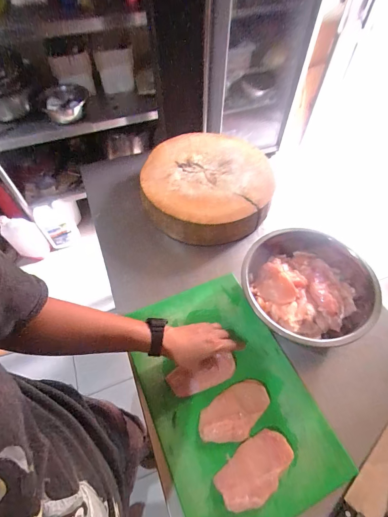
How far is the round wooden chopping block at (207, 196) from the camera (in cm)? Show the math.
Endpoints: (139, 183), (275, 183)
True size: about 41.5 cm
Apparent size = 275 - 139 = 136 px
Focal length: about 280 px
Distance = focal length * true size / apparent size = 280 * 41.5 / 136 = 85.4 cm
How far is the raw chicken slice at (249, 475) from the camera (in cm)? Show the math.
Endpoints: (284, 436), (225, 507)
True size: about 15.9 cm
Apparent size = sqrt((284 - 225)^2 + (507 - 436)^2) = 92 px
Distance = focal length * true size / apparent size = 280 * 15.9 / 92 = 48.4 cm
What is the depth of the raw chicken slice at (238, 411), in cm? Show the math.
Endpoints: (203, 441), (263, 384)
True size: about 15.7 cm
Apparent size = sqrt((263 - 203)^2 + (441 - 384)^2) = 83 px
Distance = focal length * true size / apparent size = 280 * 15.7 / 83 = 53.0 cm
